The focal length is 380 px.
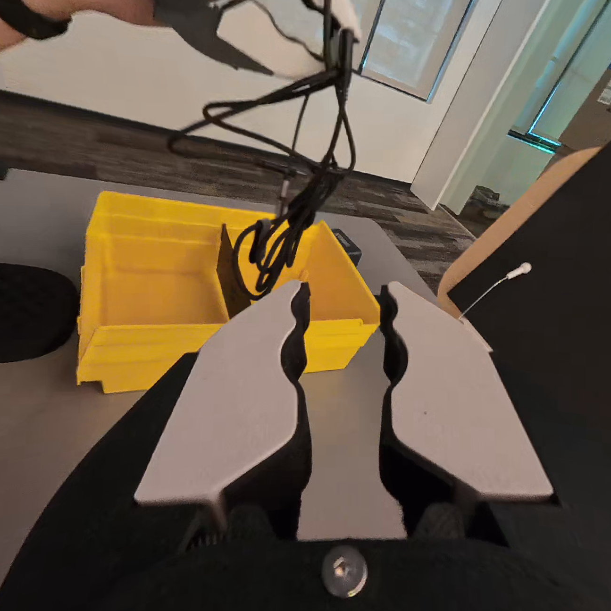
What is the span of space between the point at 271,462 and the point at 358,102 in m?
3.34

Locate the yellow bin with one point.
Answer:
(142, 324)

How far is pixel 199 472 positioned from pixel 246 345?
3.5cm

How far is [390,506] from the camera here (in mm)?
369

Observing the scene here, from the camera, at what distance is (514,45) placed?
2646mm

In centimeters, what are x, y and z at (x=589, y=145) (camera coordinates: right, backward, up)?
(208.0, -253.2, 116.8)

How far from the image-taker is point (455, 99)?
3145mm

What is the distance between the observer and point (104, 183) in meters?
0.66

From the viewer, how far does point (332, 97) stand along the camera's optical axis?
288.2 centimetres

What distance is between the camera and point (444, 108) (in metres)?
3.20

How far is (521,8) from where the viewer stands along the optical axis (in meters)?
2.59

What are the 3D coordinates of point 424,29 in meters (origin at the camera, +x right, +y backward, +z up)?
(0.925, -2.798, 2.099)

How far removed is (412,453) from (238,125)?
10.170 ft

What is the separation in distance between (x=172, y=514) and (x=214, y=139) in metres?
3.09

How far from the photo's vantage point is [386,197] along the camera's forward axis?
3.25m
